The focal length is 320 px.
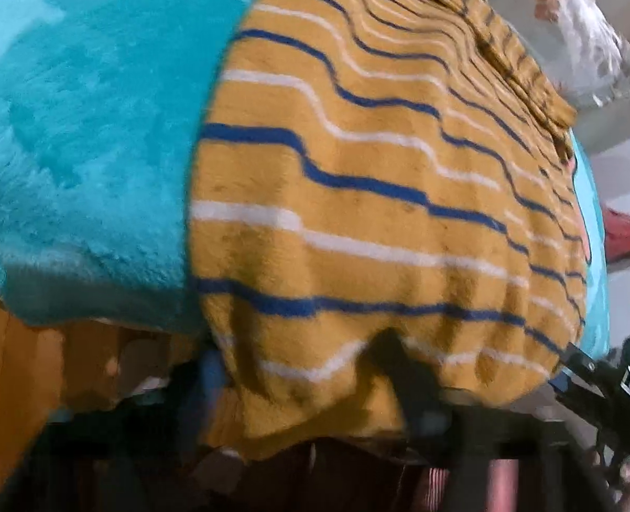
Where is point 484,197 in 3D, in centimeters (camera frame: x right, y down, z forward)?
(8.3, -2.8, 14.1)

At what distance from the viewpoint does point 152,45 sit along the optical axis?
87mm

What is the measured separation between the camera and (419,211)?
11.9 centimetres

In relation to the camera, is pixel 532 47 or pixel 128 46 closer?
pixel 128 46

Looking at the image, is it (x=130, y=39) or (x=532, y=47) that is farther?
(x=532, y=47)

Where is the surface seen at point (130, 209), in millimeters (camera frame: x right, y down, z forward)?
(-53, -13, 81)

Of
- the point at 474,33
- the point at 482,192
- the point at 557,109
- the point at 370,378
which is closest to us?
the point at 370,378

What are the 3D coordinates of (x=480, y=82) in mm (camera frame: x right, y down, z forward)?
(135, -139, 207)

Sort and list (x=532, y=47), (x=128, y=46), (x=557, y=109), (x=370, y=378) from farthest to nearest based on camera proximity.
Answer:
(x=532, y=47), (x=557, y=109), (x=370, y=378), (x=128, y=46)

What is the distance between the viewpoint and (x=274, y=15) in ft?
0.333

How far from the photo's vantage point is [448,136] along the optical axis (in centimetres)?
14.1

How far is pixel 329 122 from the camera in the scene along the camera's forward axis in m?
0.110

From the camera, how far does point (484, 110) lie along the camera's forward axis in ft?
0.564

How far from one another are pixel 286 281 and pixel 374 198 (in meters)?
0.045

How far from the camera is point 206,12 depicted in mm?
100

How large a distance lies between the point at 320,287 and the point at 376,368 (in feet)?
0.130

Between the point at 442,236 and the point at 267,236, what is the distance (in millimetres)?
79

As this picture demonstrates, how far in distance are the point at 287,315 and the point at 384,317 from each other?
0.141 feet

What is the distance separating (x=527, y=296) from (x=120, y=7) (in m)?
0.249

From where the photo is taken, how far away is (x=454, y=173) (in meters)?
0.136

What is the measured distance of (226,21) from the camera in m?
0.105

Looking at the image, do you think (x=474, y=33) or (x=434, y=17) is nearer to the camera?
(x=434, y=17)

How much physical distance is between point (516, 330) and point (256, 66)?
182 millimetres
